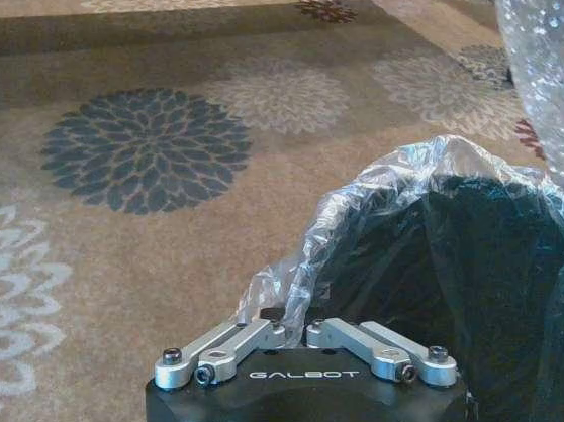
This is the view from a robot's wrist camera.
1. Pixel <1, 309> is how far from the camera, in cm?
approximately 48.6 centimeters
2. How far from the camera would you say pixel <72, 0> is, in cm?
approximately 111.1 centimeters
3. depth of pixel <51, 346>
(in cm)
approximately 46.4 centimeters
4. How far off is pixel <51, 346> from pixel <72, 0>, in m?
approximately 1.042 meters
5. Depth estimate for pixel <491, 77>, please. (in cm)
approximately 116.4 centimeters
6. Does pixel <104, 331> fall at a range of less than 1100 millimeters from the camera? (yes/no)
yes
